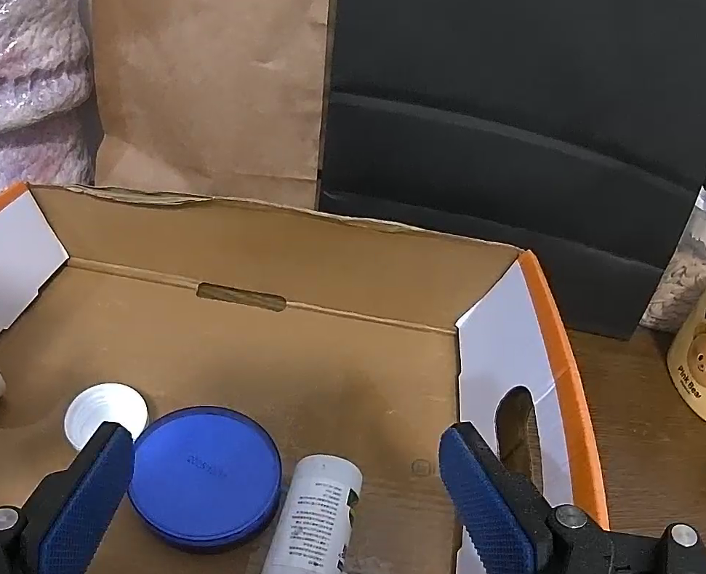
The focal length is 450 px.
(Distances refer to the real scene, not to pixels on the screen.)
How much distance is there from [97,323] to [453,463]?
0.733 ft

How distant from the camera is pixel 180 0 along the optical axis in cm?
24.9

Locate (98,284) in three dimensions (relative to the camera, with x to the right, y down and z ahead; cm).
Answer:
(-16.9, -0.3, 26.4)

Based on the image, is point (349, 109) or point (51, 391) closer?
point (51, 391)

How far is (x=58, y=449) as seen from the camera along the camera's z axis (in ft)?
0.552

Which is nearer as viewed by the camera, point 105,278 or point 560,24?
point 560,24

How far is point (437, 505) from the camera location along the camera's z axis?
0.596 feet

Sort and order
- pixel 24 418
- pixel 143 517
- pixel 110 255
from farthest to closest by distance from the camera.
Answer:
pixel 110 255, pixel 24 418, pixel 143 517

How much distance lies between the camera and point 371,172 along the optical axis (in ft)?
0.857

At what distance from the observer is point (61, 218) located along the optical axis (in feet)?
0.831

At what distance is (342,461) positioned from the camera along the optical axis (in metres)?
0.165

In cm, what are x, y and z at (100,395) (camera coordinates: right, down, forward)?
(-11.6, 5.1, 17.9)

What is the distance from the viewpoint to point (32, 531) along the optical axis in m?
0.055

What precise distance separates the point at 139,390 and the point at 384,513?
13.6 cm

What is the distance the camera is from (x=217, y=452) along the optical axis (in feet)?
0.561

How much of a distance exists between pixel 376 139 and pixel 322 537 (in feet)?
0.678

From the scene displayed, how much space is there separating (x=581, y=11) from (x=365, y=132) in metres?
0.149

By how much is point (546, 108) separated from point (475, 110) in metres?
0.042

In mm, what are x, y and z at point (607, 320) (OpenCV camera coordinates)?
(189, 22, 290)

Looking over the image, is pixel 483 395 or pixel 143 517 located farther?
pixel 483 395

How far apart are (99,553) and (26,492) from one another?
0.159ft

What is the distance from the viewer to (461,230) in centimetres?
27.6

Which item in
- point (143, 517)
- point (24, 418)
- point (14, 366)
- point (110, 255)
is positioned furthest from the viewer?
point (110, 255)
